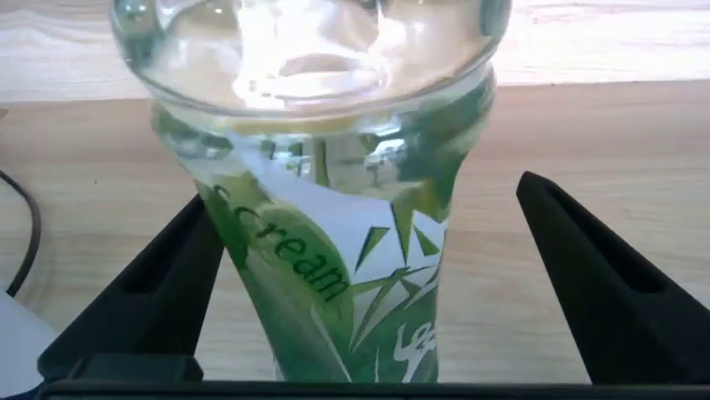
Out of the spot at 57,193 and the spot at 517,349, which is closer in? spot at 517,349
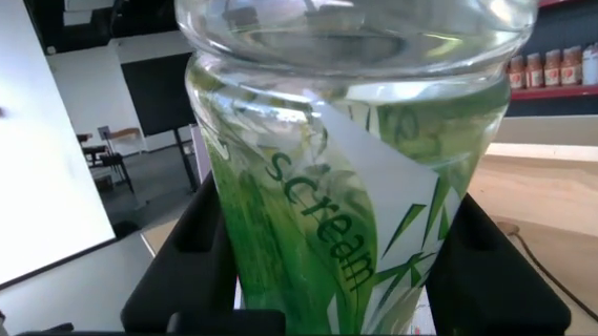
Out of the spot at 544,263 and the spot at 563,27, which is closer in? spot at 544,263
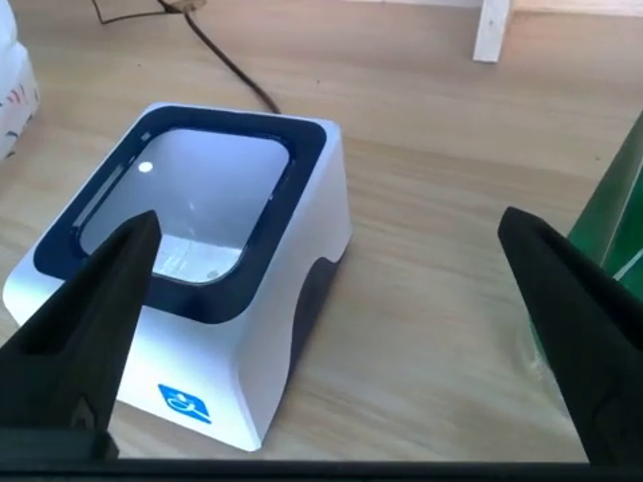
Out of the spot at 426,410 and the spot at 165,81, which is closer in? spot at 426,410
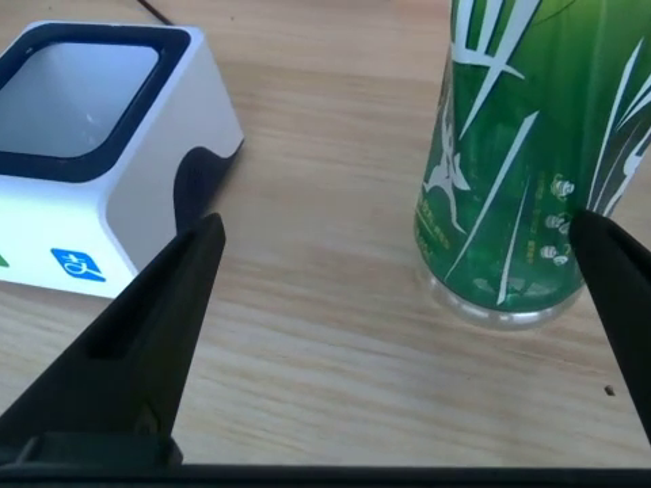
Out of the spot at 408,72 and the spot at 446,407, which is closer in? spot at 446,407
